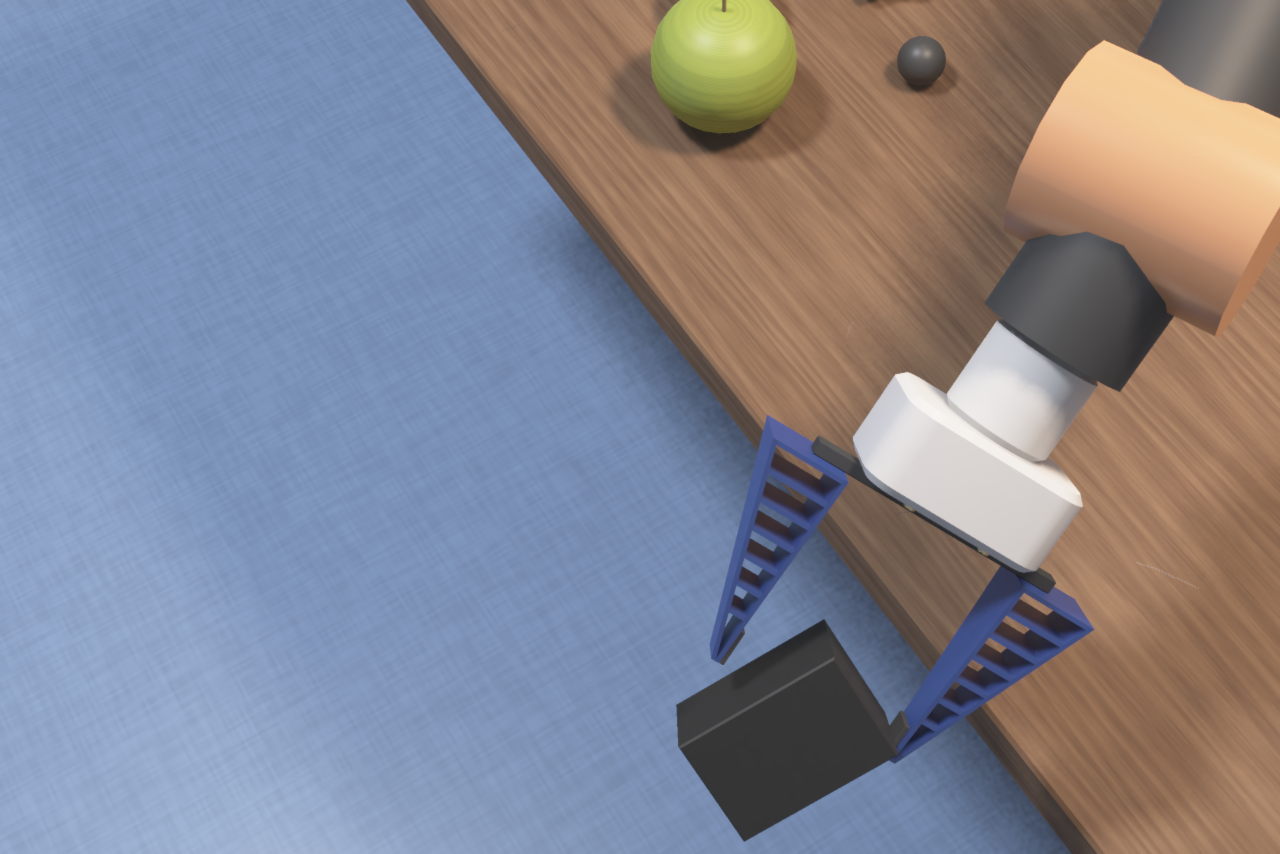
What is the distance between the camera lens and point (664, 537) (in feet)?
5.20

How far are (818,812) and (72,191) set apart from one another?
1007mm

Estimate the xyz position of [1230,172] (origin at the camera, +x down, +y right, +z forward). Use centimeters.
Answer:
(-8.8, 20.4, 60.2)

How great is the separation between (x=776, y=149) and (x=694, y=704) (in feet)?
1.24

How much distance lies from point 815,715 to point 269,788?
89.4 centimetres

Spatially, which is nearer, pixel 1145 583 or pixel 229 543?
pixel 1145 583

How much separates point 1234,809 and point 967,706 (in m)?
0.16

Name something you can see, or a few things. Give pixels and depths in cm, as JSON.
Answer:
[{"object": "box", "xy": [784, 731], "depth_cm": 68.6}]

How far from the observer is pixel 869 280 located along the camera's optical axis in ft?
3.04

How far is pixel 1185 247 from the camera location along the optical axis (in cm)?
60.9

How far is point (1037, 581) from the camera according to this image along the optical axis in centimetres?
68.5

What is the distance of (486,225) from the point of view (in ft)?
5.85

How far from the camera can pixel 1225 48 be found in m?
0.63

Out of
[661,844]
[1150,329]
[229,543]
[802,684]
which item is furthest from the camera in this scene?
[229,543]

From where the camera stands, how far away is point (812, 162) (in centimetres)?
96.9

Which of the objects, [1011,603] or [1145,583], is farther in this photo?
[1145,583]

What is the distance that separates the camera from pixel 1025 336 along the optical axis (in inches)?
25.51

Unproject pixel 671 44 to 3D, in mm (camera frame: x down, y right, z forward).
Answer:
(-205, 17, 935)
